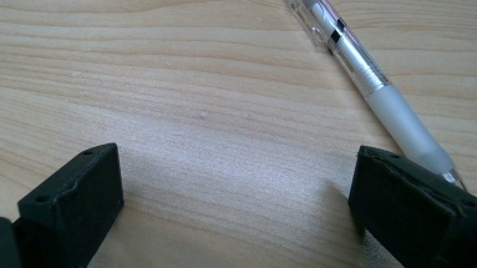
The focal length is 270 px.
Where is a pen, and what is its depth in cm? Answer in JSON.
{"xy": [333, 35], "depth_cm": 12.8}
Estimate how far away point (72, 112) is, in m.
0.117
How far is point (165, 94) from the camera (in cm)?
12.2
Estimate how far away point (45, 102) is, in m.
0.120
